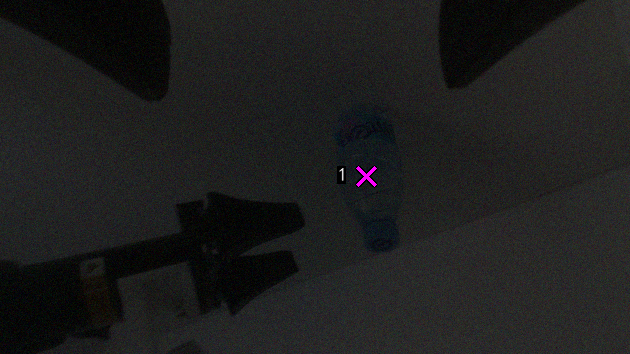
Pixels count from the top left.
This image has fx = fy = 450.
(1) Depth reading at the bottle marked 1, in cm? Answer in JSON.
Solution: {"result_cm": 41}
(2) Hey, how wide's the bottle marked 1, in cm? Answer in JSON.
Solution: {"result_cm": 6}
